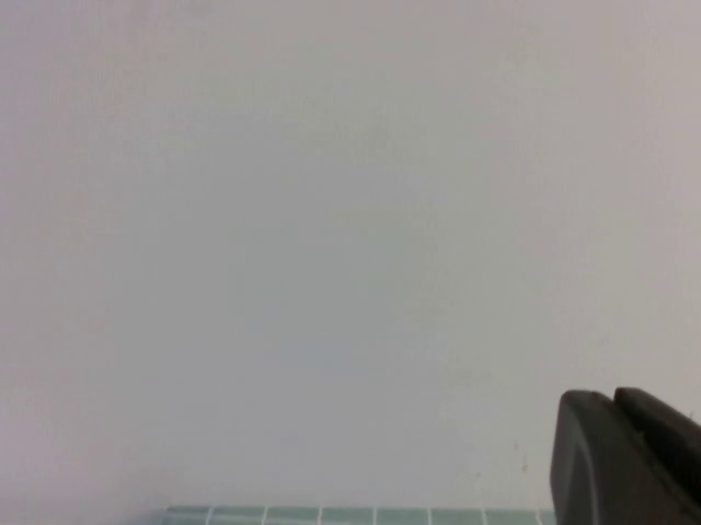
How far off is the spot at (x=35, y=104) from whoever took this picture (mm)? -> 403mm.
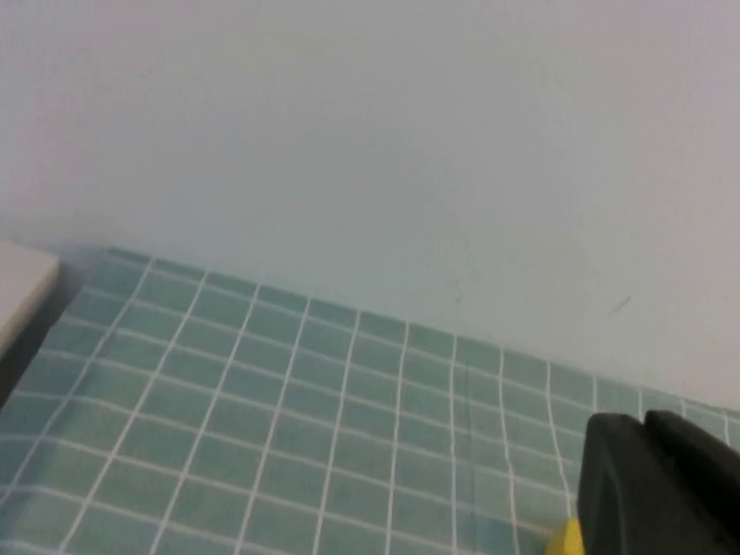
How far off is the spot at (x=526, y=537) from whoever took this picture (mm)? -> 514mm.
